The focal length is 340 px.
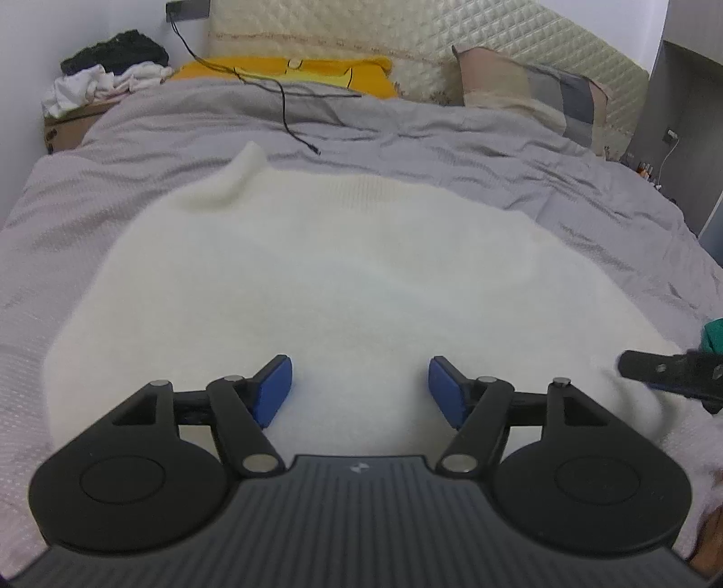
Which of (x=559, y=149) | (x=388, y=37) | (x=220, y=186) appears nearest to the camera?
(x=220, y=186)

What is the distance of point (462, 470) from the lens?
0.189 ft

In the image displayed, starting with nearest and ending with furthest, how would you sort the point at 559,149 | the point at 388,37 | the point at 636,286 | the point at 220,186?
the point at 220,186 < the point at 636,286 < the point at 559,149 < the point at 388,37

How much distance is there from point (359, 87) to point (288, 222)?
24.16 inches

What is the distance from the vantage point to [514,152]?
0.670m

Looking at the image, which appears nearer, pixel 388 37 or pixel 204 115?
pixel 204 115

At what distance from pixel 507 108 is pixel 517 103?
0.172 feet

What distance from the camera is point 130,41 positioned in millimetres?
744

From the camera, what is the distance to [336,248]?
0.286 m

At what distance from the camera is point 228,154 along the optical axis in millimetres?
445

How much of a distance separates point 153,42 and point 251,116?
81.0cm

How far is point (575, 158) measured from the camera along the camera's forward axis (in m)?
0.774

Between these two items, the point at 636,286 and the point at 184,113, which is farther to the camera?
the point at 184,113

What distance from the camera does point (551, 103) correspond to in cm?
90.3

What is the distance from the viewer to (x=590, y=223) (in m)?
0.509

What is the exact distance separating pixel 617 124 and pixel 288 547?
170.4 centimetres

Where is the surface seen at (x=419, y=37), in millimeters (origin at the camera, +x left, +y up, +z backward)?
(-187, 821, -890)

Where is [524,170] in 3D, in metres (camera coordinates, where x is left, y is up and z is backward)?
(-0.327, 0.234, -0.605)

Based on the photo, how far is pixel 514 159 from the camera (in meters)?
0.638

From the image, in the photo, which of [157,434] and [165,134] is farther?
[165,134]

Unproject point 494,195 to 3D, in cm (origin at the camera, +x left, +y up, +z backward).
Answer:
(-20.6, 14.2, -49.1)

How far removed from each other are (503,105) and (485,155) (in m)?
0.378

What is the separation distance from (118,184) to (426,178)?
44.7 centimetres
